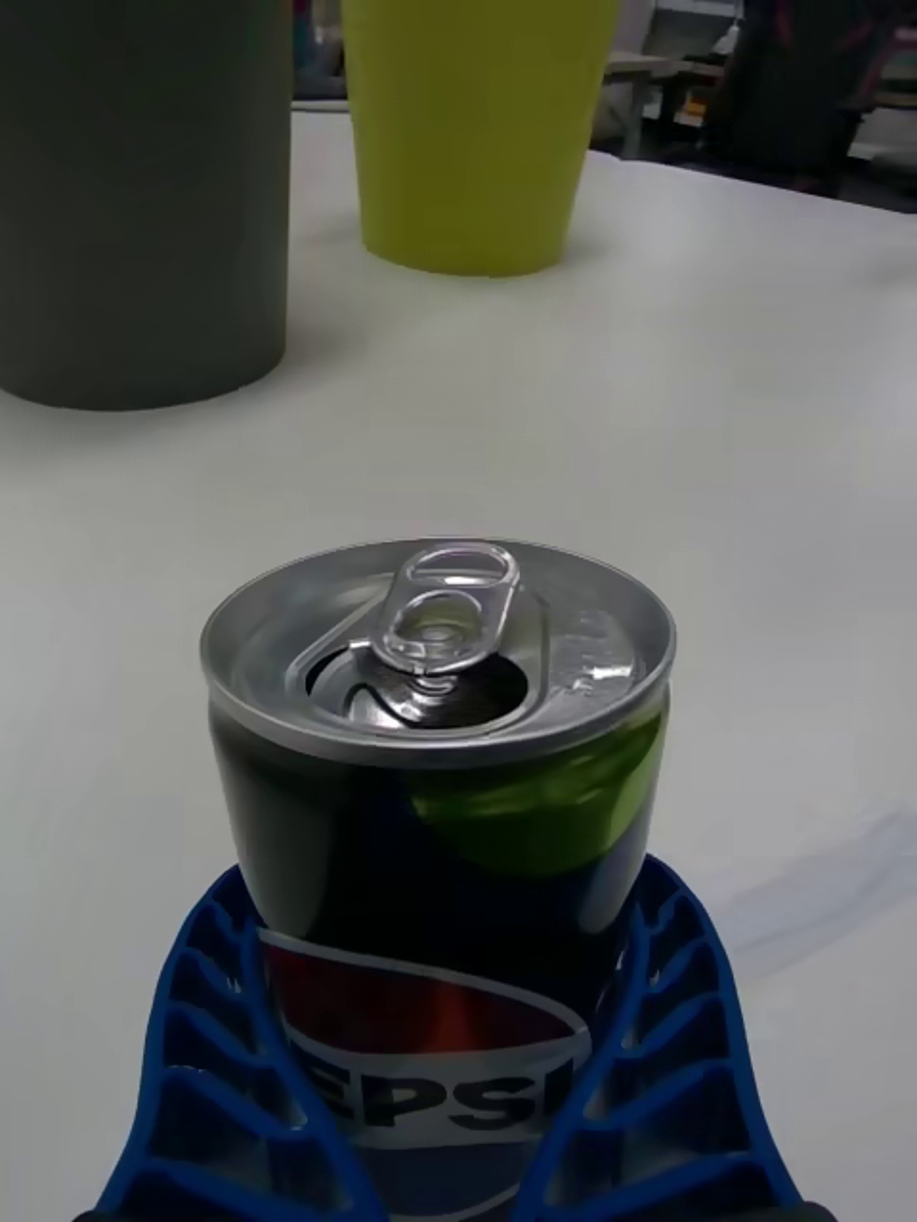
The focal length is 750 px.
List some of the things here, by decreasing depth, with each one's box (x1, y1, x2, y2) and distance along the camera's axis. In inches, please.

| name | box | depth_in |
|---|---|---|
| yellow-green cup | [344, 0, 617, 277] | 18.4 |
| dark gray cup | [0, 0, 292, 411] | 11.4 |

